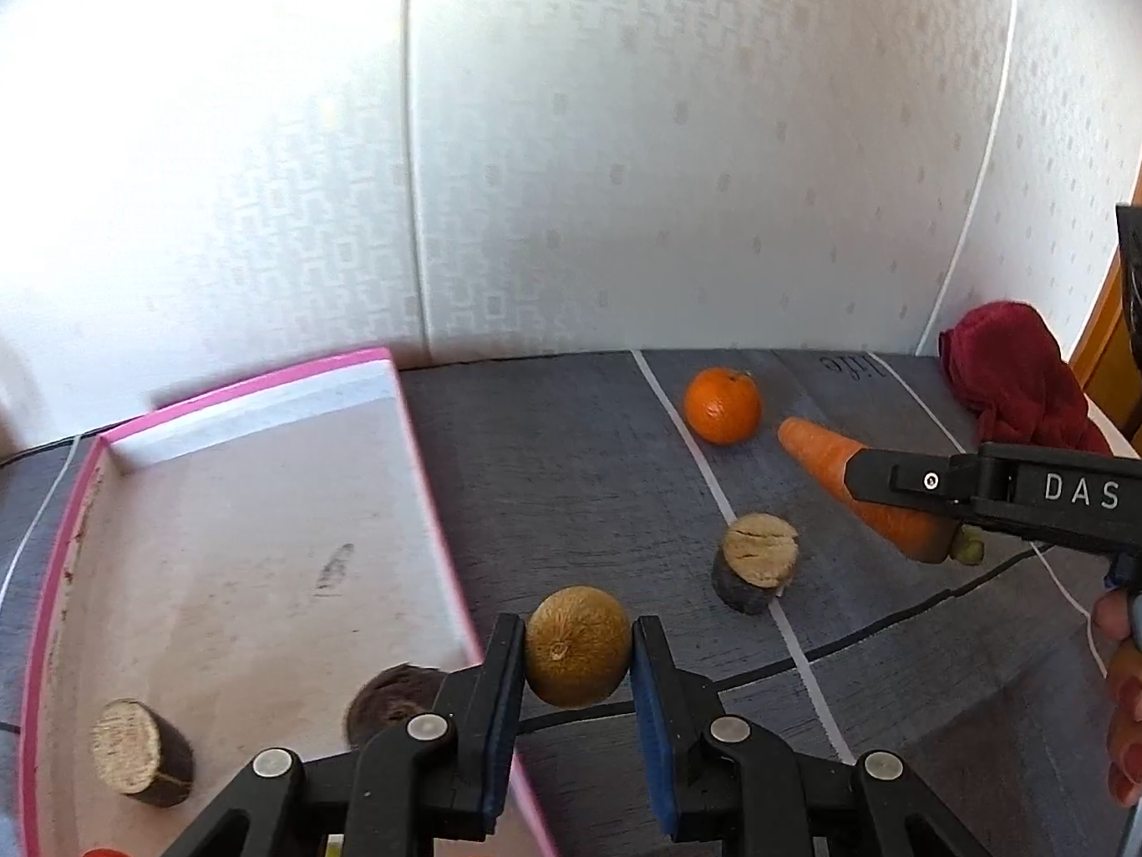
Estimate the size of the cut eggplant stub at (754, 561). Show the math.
Real size: about 3.9 cm
Edge pixels: (731, 608), (777, 516)
Apparent size = sqrt((777 - 731)^2 + (608 - 516)^2) = 103 px
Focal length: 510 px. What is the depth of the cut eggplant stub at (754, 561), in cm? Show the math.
Depth = focal length * real size / apparent size = 510 * 3.9 / 103 = 19.3 cm
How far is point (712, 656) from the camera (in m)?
0.17
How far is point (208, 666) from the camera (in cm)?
15.1
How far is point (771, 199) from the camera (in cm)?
24.7
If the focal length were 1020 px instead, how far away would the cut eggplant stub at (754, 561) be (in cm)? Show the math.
Depth = focal length * real size / apparent size = 1020 * 3.9 / 103 = 38.6 cm
